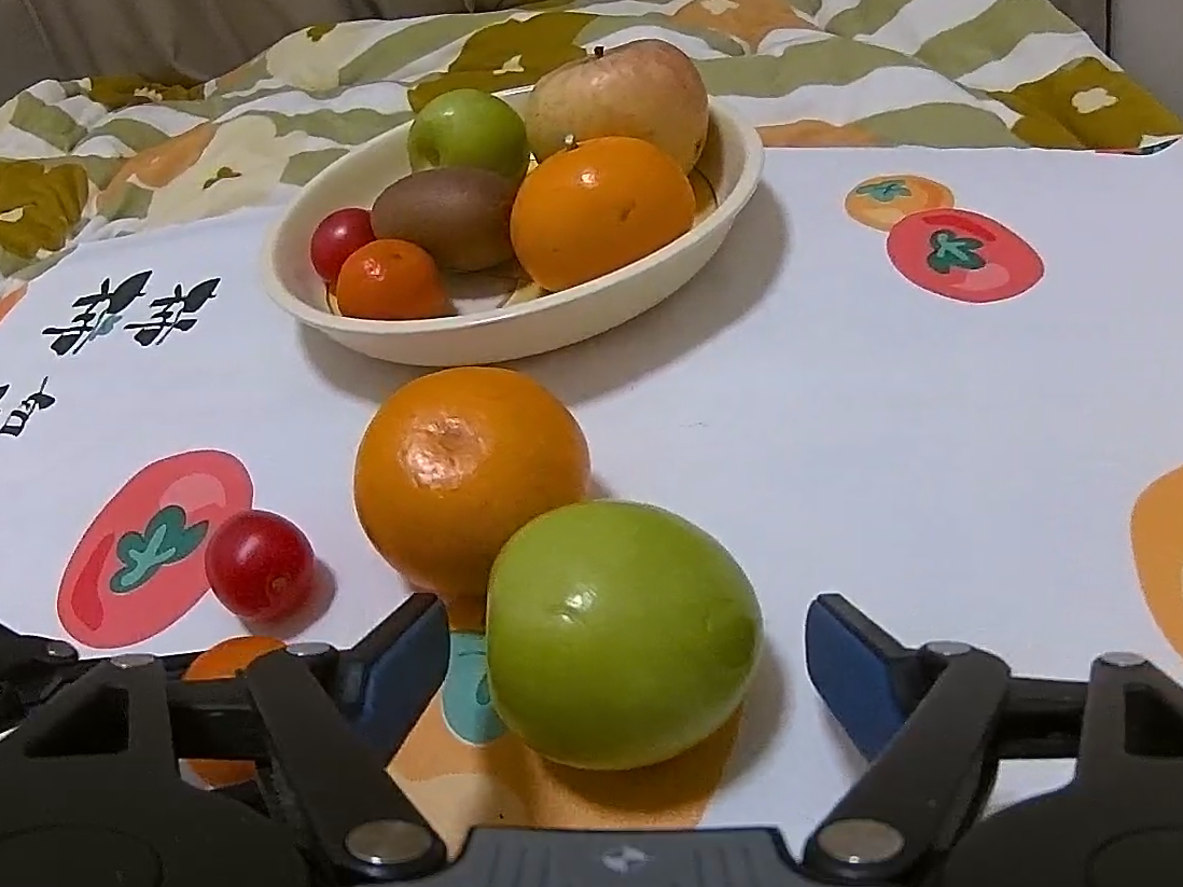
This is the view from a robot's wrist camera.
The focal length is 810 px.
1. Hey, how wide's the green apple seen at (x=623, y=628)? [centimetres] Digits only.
4.6
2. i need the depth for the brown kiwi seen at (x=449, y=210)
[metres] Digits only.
0.273
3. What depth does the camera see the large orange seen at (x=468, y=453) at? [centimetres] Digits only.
17.9
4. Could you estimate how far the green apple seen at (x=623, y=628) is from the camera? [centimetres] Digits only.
12.0
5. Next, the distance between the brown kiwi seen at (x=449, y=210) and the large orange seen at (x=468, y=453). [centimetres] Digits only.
12.7
